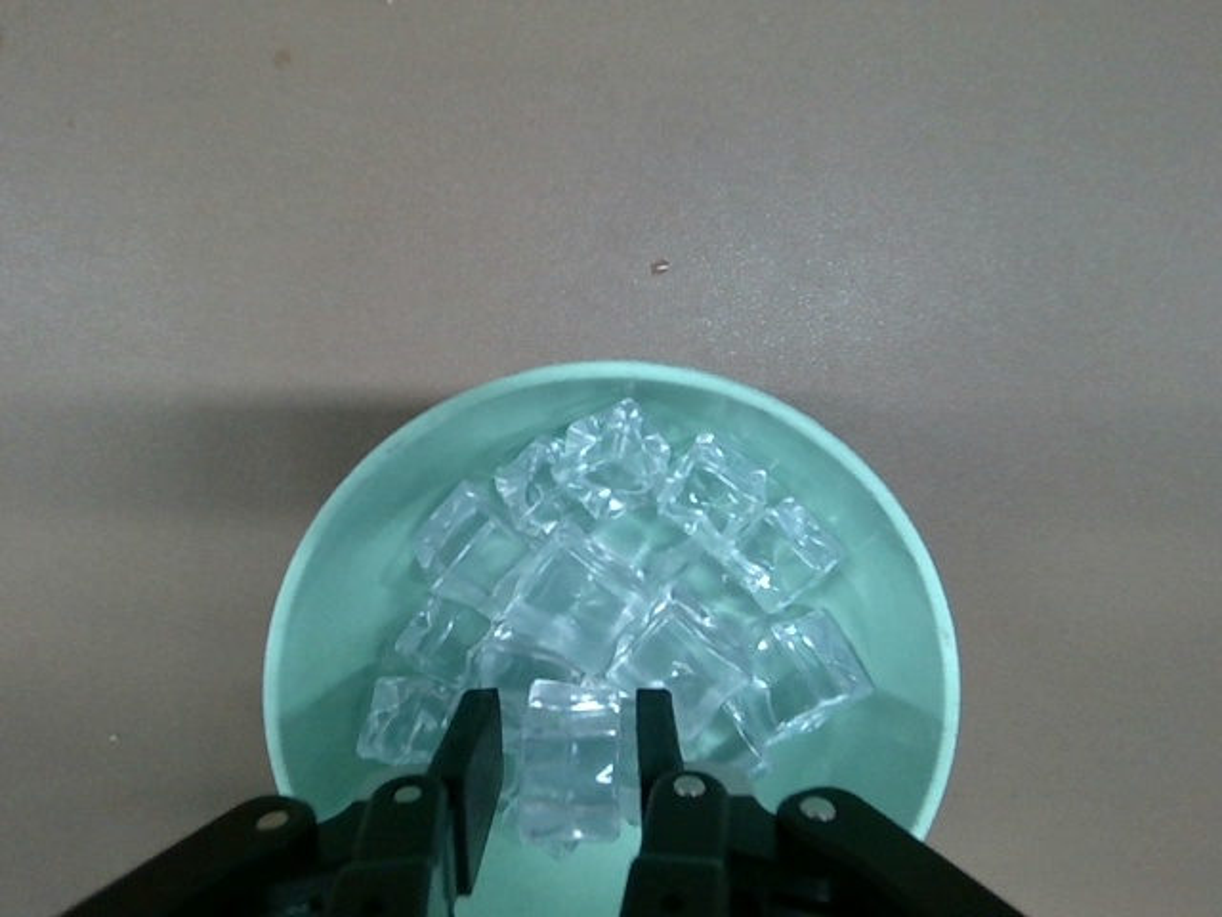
Query: how far is it the pale green bowl near x=346, y=600 to the ice near x=613, y=463
1. 6.4 centimeters
2. 11.2 centimeters
Result: 1
Query: How wide does the hand have to open to take the ice near x=613, y=463?
1. 2.4 centimeters
2. 4.8 centimeters
3. 0.6 centimeters
4. 1.2 centimeters
Result: 1
